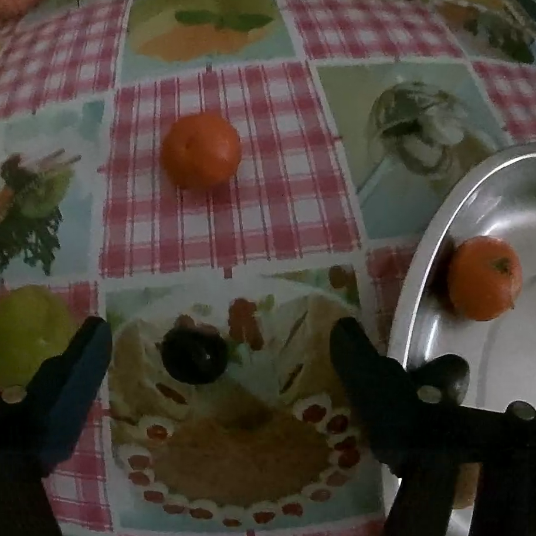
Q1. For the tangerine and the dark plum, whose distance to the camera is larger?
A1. tangerine

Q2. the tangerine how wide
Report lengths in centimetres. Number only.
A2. 3.8

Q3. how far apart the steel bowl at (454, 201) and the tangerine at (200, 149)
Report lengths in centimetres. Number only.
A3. 10.9

